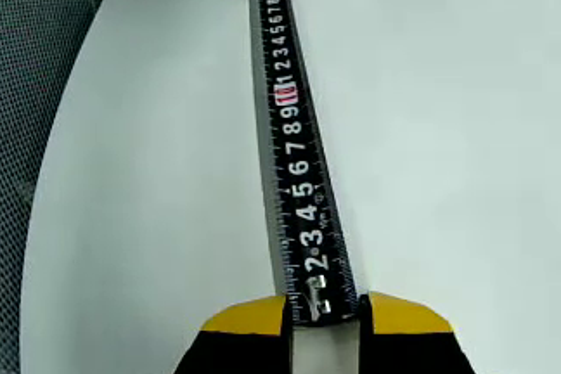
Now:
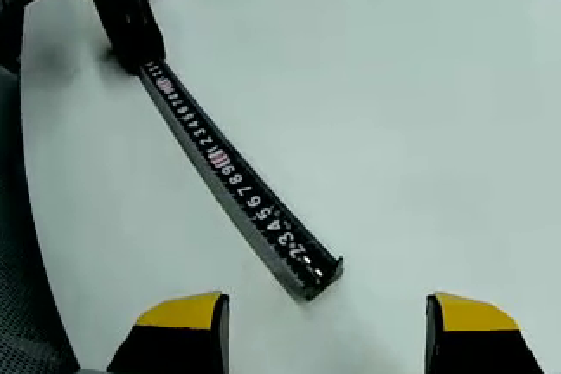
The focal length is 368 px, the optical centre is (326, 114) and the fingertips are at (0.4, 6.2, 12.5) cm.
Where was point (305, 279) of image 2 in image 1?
[303, 309]
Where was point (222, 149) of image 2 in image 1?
[295, 83]
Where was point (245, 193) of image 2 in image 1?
[293, 151]
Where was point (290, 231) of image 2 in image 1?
[322, 230]
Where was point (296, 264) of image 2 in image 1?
[305, 283]
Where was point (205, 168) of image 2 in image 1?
[262, 100]
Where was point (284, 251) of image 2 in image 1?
[300, 256]
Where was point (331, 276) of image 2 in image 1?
[338, 318]
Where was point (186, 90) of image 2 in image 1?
out of view
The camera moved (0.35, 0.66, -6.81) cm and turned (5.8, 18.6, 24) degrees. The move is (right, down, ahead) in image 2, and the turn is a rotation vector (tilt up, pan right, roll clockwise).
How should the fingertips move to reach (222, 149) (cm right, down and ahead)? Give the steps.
In image 1: (295, 83)
Lens distortion: too large to triangulate
Depth by eye ≈ 22.4 cm
Right of the camera ≈ -6.6 cm
Down from the camera ≈ 2.2 cm
From the fingertips = (right, down, depth) - fingertips = (-6.6, 2.2, 22.4) - (0.4, 6.2, 12.5) = (-7.0, -4.0, 9.9) cm
Between the fingers? no
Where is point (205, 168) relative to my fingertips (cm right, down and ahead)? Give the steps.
In image 1: (262, 100)
Lens distortion: too large to triangulate
Depth by eye ≈ 22.0 cm
Right of the camera ≈ -7.6 cm
Down from the camera ≈ 3.4 cm
From the fingertips = (right, down, depth) - fingertips = (-7.6, 3.4, 22.0) - (0.4, 6.2, 12.5) = (-8.0, -2.8, 9.5) cm
Between the fingers? no
